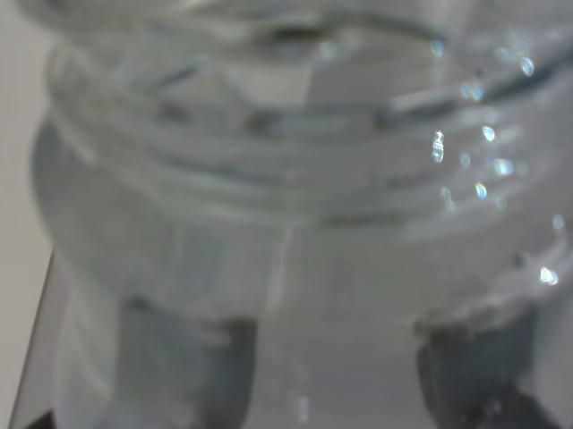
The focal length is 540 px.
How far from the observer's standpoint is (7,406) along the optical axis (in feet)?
0.977

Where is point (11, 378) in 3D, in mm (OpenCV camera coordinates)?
(-149, 88, 296)

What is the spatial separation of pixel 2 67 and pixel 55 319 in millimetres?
135

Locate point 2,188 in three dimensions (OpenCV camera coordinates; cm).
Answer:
(-13.3, -1.3, 25.5)

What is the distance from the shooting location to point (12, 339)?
0.956 ft

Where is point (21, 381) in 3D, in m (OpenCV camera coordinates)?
(-0.144, 0.089, 0.296)

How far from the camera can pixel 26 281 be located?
0.287m

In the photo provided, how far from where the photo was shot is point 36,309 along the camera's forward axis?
292mm

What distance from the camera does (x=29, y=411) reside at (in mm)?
297

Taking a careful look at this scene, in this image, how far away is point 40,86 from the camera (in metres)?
0.263

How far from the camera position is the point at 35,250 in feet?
0.943

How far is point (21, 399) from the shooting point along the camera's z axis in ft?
0.976

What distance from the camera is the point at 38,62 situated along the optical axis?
25.3 cm
